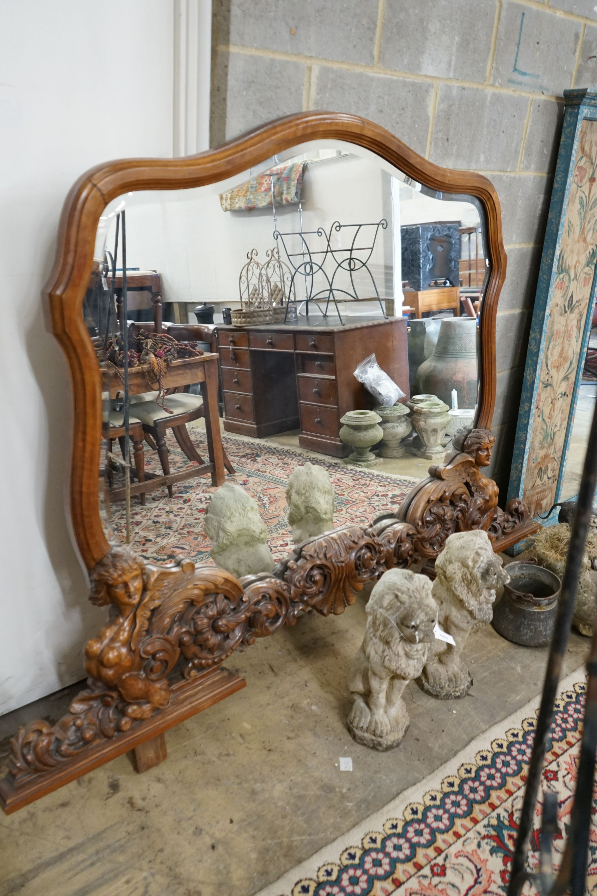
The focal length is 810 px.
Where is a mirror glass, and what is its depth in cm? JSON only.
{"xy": [279, 338], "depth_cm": 224.9}
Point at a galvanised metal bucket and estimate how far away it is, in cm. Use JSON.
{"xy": [527, 604], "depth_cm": 253.6}
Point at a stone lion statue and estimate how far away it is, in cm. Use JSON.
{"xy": [389, 657], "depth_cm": 206.5}
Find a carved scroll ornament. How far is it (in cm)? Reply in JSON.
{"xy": [249, 605], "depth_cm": 212.4}
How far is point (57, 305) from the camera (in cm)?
179.4
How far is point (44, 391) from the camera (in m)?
2.064
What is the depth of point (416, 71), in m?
2.236
